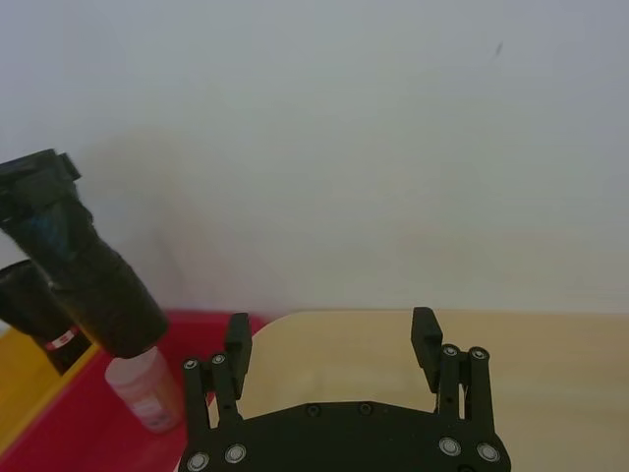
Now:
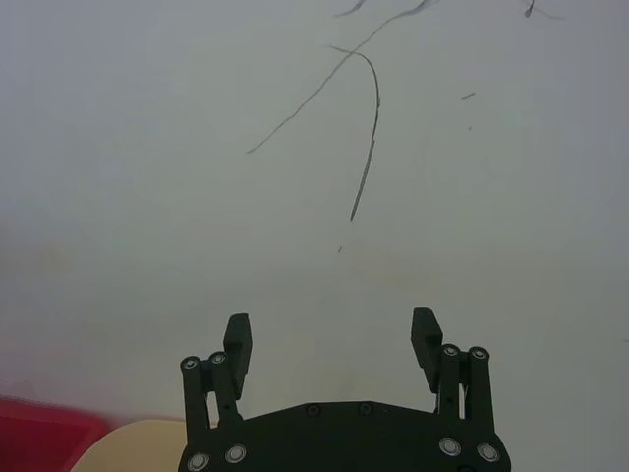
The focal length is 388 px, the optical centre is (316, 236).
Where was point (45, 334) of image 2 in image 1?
[198, 249]
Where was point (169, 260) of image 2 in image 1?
[297, 133]
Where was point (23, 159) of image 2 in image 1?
[143, 63]
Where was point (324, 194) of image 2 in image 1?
out of view
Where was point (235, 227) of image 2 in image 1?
[363, 69]
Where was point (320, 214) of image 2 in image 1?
[467, 15]
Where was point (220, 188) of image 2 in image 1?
[339, 23]
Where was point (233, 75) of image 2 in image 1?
out of view
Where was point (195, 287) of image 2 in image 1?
[329, 159]
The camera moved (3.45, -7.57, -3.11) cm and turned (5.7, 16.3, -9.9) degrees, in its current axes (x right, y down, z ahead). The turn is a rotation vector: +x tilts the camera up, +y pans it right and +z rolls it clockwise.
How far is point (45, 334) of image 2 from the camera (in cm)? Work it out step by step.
Same point in image 1: (198, 249)
Lens distortion: small
Corrected for the turn = (198, 249) rotated by (-5.7, -16.3, 9.9) degrees = (57, 258)
Disparity in y = 258 - 334 = -76 px
Pixels from centre = 258 - 236 = 22 px
Depth = (focal length * move down - pixels from centre * move ahead) / disparity = (388 * (-7.57) - 22 * (-3.11)) / (-76) = (-2937.16 - (-68.42)) / (-76) = -2868.74 / (-76) = 37.7 cm
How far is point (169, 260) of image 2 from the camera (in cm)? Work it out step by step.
Same point in image 1: (297, 133)
Lens distortion: small
Corrected for the turn = (297, 133) rotated by (-5.7, -16.3, 9.9) degrees = (200, 158)
Disparity in y = 158 - 260 = -102 px
Pixels from centre = 158 - 236 = -78 px
Depth = (focal length * move down - pixels from centre * move ahead) / disparity = (388 * (-7.57) - (-78) * (-3.11)) / (-102) = (-2937.16 - 242.58) / (-102) = -3179.74 / (-102) = 31.2 cm
